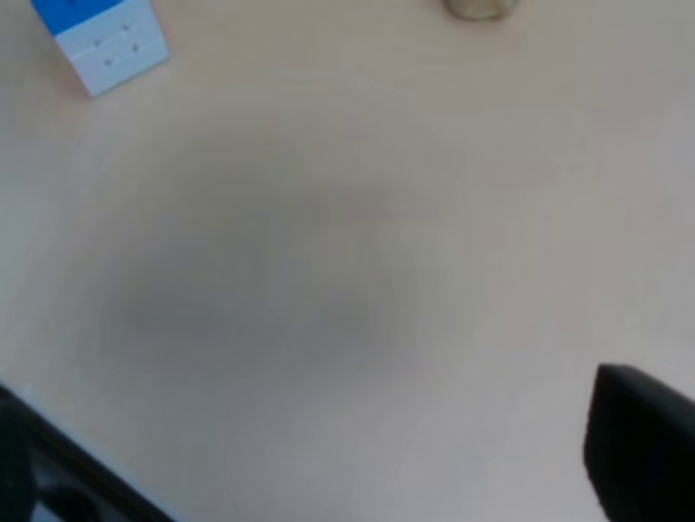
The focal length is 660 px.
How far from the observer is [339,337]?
0.356 metres

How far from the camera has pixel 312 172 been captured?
1.278 feet

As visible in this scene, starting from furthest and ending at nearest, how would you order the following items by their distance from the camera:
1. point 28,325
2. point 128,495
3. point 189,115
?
point 189,115, point 28,325, point 128,495

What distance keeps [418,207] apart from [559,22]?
0.520 ft

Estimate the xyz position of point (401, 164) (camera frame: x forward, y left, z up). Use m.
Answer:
(0.392, -0.028, 0.065)

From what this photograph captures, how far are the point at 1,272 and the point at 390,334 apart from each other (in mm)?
214

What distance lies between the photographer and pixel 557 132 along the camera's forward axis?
1.310 ft

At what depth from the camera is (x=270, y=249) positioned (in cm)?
37.3

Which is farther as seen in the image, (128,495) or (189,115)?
(189,115)

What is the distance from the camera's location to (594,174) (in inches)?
15.35

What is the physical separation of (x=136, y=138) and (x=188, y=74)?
5.2 centimetres

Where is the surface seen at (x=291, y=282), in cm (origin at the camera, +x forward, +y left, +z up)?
(36.7, 3.4, -0.4)

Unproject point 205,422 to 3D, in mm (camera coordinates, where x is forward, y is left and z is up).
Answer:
(340, 75, -75)

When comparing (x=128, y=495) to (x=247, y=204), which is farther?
(x=247, y=204)

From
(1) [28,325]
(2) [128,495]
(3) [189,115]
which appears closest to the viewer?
(2) [128,495]

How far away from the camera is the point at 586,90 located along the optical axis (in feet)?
1.342

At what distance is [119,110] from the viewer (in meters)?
0.401

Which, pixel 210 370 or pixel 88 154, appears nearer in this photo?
pixel 210 370

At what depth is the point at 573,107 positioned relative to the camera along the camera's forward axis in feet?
1.330

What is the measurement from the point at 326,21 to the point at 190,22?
0.280 feet

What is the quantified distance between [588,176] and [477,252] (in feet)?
0.269

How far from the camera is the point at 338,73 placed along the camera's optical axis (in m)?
0.412

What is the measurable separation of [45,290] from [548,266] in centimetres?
27.5
